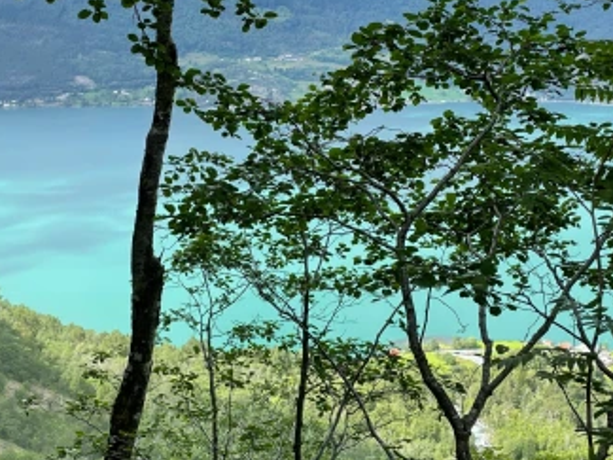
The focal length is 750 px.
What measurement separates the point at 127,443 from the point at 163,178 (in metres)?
2.21

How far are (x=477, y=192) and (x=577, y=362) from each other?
1922mm

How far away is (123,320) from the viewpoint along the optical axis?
7614cm

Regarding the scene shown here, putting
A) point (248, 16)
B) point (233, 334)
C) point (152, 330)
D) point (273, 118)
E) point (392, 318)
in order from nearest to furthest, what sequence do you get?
point (248, 16), point (392, 318), point (273, 118), point (152, 330), point (233, 334)

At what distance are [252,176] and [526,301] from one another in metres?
2.56

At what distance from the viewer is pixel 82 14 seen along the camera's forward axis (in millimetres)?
3582

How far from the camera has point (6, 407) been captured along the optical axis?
5943cm

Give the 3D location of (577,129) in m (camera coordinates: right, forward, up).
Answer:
(1.59, 4.41, 0.60)

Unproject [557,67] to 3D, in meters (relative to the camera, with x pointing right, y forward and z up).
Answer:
(1.51, 4.48, 0.99)

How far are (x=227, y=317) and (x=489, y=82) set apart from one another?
7.43m

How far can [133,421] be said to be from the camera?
6.30 meters

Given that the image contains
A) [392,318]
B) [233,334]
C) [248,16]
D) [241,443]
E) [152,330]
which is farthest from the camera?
[241,443]

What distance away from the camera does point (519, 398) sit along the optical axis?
2205 inches

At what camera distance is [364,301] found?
7728 mm

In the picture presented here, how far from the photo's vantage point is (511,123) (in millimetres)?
6233

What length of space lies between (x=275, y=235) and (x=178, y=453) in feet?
15.0

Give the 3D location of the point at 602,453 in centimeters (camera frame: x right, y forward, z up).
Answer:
(106, 285, -78)

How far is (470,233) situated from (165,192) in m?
3.39

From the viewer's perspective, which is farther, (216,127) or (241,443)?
(241,443)

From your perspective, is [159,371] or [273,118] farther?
[159,371]

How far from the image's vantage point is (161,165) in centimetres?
642

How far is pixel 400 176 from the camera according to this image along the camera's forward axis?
5129mm
